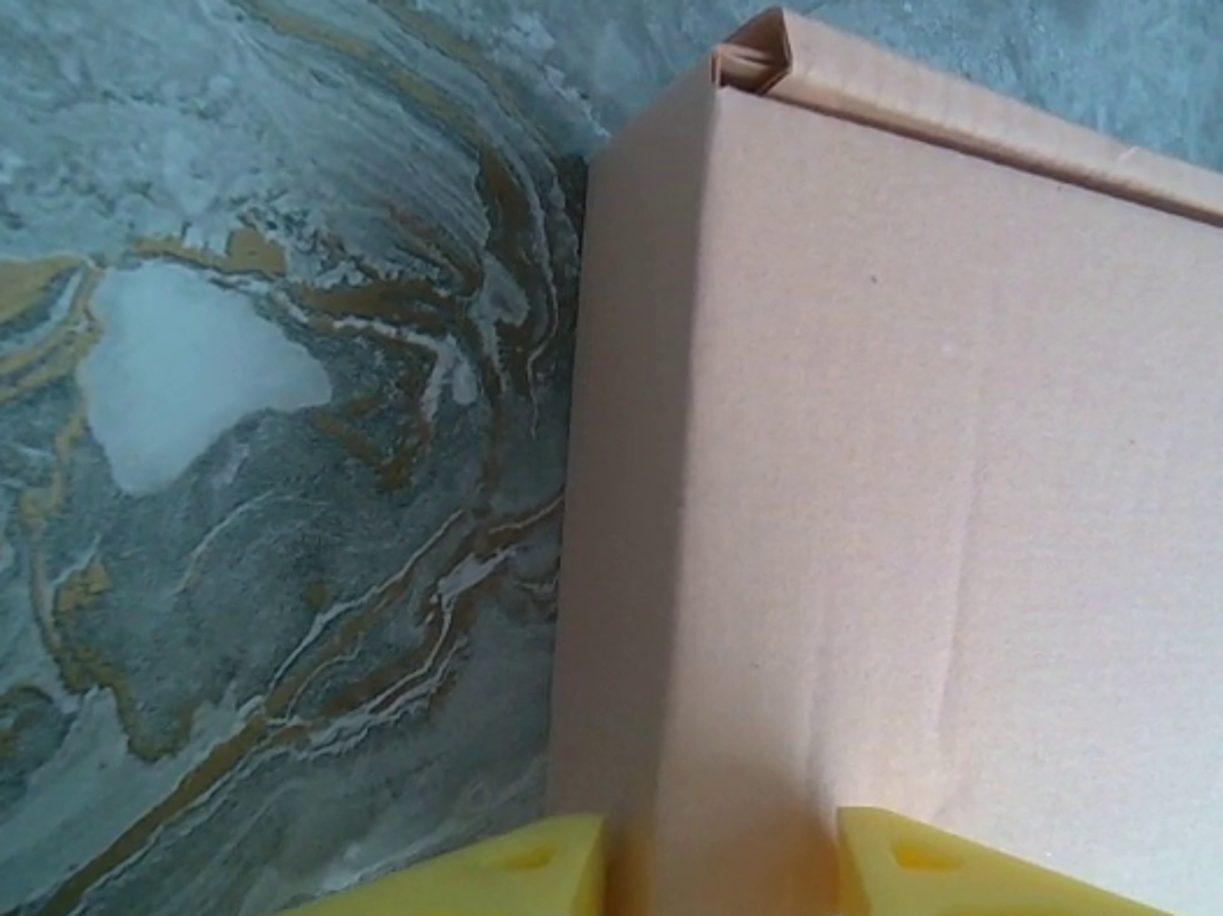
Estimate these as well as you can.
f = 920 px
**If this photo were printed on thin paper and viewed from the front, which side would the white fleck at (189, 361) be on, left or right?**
left

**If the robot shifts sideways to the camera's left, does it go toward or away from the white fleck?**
toward

